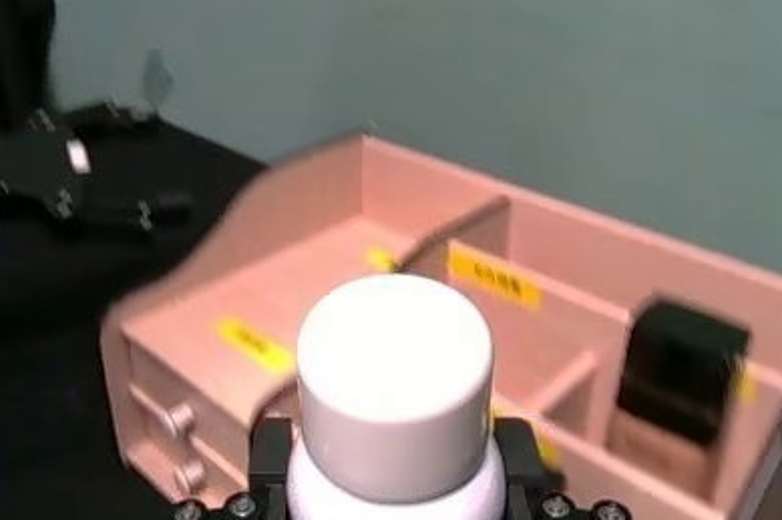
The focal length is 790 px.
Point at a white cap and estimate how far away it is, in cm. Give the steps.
Position in the image: (395, 348)
Edges: (395, 274), (395, 500)
Size in the image = 500 − 274 = 226 px
Real size ≈ 3.9 cm
Distance = focal length × real size ÷ size in the image = 790 × 3.9 ÷ 226 = 13.6 cm
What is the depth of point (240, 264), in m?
0.434
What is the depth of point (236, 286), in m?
0.421
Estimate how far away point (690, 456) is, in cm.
28.1
